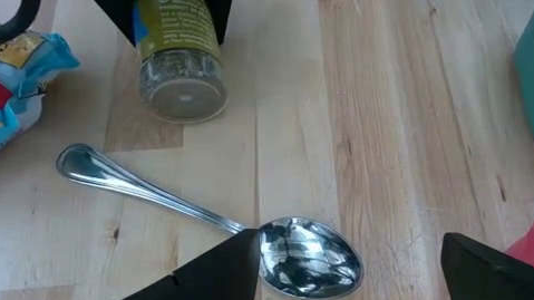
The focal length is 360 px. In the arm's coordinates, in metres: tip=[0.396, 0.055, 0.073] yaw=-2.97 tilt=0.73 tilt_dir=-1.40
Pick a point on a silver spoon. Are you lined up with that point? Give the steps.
Silver spoon: pixel (306, 259)
Going straight down, the gripper lands at: (341, 274)
Gap right in the picture ≈ -0.017 m
Gap up in the picture ≈ 0.008 m
Picture right, in the arm's axes = (cos(yaw), sin(yaw)) = (cos(-2.97), sin(-2.97)) = (-0.985, -0.171)
Picture up, in the arm's axes = (-sin(yaw), cos(yaw)) = (0.171, -0.985)
Move = gap right × picture right + gap up × picture up = -0.017 × (-0.985, -0.171) + 0.008 × (0.171, -0.985) = (0.018, -0.005) m
New position = tip + move = (0.396, 0.055) + (0.018, -0.005) = (0.414, 0.050) m
Length of the move = √(0.018² + (-0.005)²) = 0.019 m
Lined up (within 0.02 m)? 0.019 < 0.02, so yes
